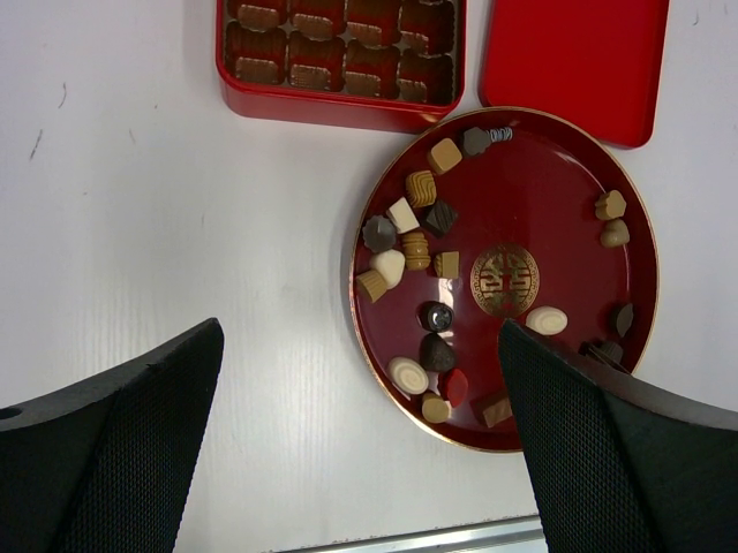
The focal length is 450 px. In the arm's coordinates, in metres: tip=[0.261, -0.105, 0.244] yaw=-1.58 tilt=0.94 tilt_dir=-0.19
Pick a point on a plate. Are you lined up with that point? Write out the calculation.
Plate: pixel (360, 333)
Where the gripper would land if lowered straight down: (295, 311)
Offset right in the image ≈ 0.049 m
Offset up in the image ≈ -0.017 m
Image right, in the arm's axes = (cos(yaw), sin(yaw)) = (cos(-1.58), sin(-1.58)) = (-0.009, -1.000)
Image up, in the arm's axes = (-sin(yaw), cos(yaw)) = (1.000, -0.009)
Move = offset right × image right + offset up × image up = 0.049 × (-0.009, -1.000) + (-0.017) × (1.000, -0.009) = (-0.017, -0.049) m
New position = tip + move = (0.261, -0.105) + (-0.017, -0.049) = (0.244, -0.154) m
Length of the move = √((-0.017)² + (-0.049)²) = 0.052 m
Lined up (within 0.02 m)? 0.052 ≥ 0.02, so no
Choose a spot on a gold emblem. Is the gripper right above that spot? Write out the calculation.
Gold emblem: pixel (504, 279)
Where the gripper would land if lowered straight down: (295, 311)
Offset right in the image ≈ 0.190 m
Offset up in the image ≈ 0.029 m
Image right, in the arm's axes = (cos(yaw), sin(yaw)) = (cos(-1.58), sin(-1.58)) = (-0.009, -1.000)
Image up, in the arm's axes = (-sin(yaw), cos(yaw)) = (1.000, -0.009)
Move = offset right × image right + offset up × image up = 0.190 × (-0.009, -1.000) + 0.029 × (1.000, -0.009) = (0.027, -0.190) m
New position = tip + move = (0.261, -0.105) + (0.027, -0.190) = (0.288, -0.295) m
Length of the move = √(0.027² + (-0.190)²) = 0.192 m
Lined up (within 0.02 m)? 0.192 ≥ 0.02, so no
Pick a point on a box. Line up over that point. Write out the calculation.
Box: pixel (573, 63)
Where the gripper would land if lowered straight down: (295, 311)
Offset right in the image ≈ 0.263 m
Offset up in the image ≈ 0.238 m
Image right, in the arm's axes = (cos(yaw), sin(yaw)) = (cos(-1.58), sin(-1.58)) = (-0.009, -1.000)
Image up, in the arm's axes = (-sin(yaw), cos(yaw)) = (1.000, -0.009)
Move = offset right × image right + offset up × image up = 0.263 × (-0.009, -1.000) + 0.238 × (1.000, -0.009) = (0.236, -0.265) m
New position = tip + move = (0.261, -0.105) + (0.236, -0.265) = (0.497, -0.370) m
Length of the move = √(0.236² + (-0.265)²) = 0.355 m
Lined up to begin with (within 0.02 m)? 0.355 ≥ 0.02, so no
